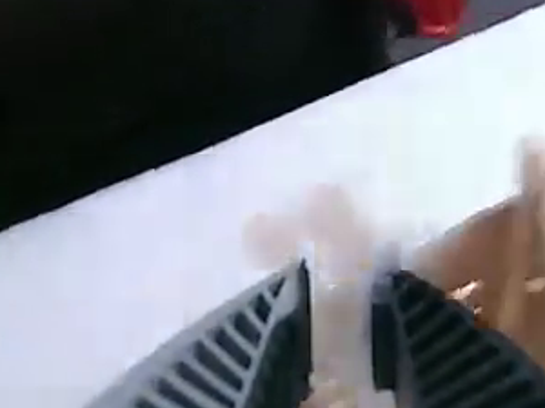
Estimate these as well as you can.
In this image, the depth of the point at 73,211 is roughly 43 cm.
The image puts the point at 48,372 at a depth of 39 cm.
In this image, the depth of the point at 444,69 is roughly 45 cm.
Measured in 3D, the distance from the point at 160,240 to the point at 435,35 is 112 cm.
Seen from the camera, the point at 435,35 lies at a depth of 143 cm.
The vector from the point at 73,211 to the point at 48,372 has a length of 9 cm.
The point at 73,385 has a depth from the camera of 38 cm.
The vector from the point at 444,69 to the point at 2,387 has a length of 27 cm.
